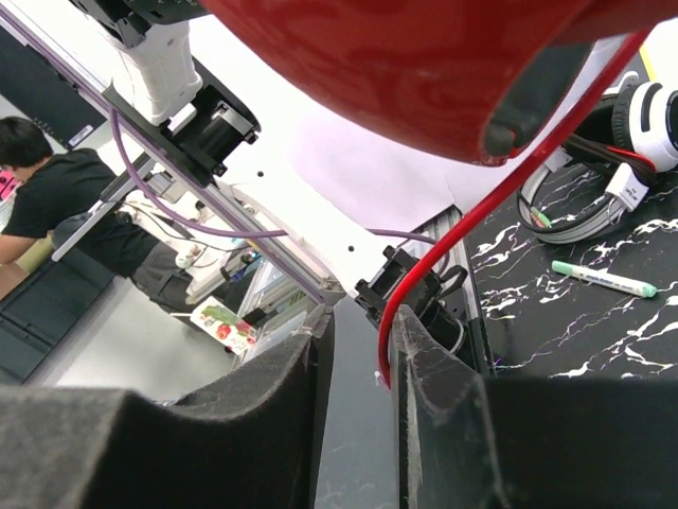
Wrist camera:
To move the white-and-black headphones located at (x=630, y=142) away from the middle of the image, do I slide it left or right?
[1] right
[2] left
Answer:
[1] right
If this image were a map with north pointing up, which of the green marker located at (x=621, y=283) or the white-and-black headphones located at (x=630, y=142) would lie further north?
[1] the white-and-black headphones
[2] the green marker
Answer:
[1] the white-and-black headphones
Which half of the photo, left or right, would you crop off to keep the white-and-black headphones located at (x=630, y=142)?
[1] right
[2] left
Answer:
[2] left
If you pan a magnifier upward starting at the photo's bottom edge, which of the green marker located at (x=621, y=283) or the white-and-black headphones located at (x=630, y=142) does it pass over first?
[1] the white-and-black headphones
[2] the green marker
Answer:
[2] the green marker
